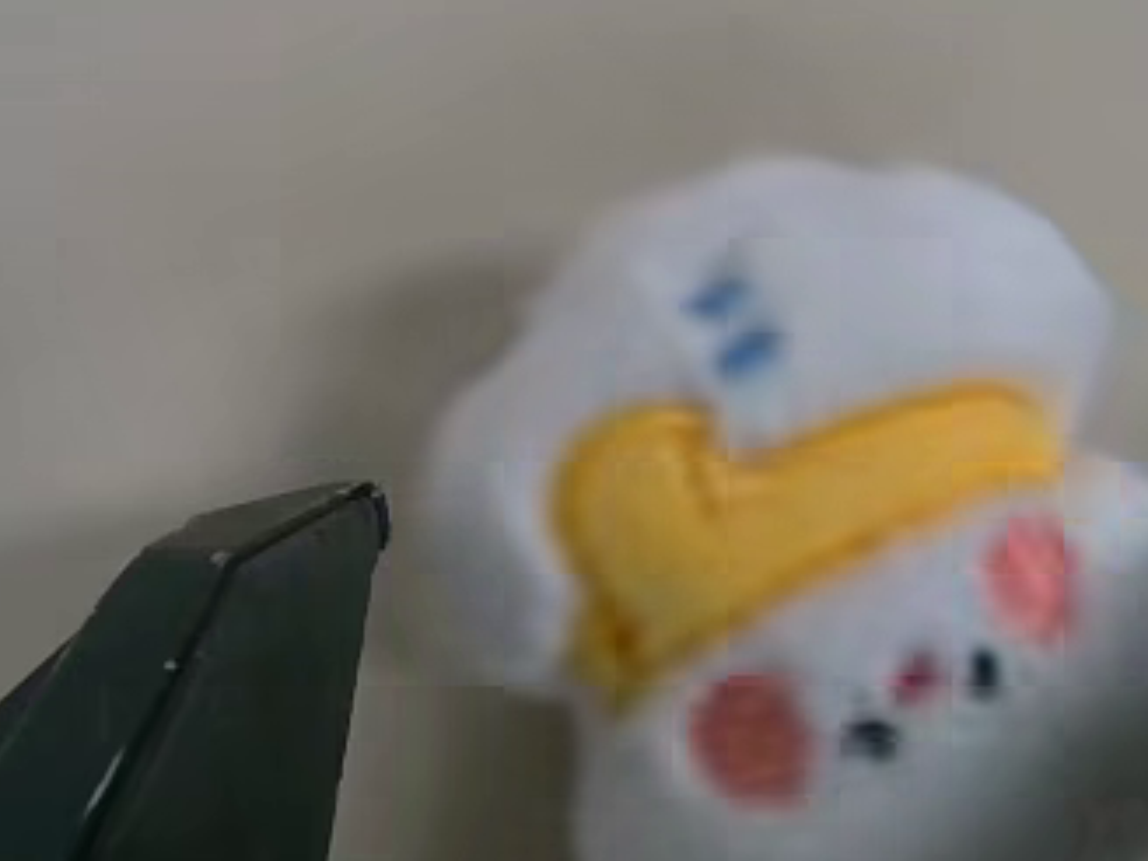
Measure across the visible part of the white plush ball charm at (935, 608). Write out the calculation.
Real span ≈ 5.1 cm
Opposite edges: (572, 848), (1145, 470)
Span in pixels = √((1145 - 572)² + (848 - 470)²) = 686 px
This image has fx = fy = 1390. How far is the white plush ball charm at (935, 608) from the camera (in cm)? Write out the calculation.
Distance = focal length · real span / span in pixels = 1390 · 5.1 / 686 = 10.3 cm
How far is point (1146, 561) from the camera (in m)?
0.101
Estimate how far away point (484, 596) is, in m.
0.105
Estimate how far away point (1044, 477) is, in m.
0.103
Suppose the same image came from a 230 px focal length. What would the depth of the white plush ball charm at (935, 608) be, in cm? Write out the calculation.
Distance = focal length · real span / span in pixels = 230 · 5.1 / 686 = 1.7 cm
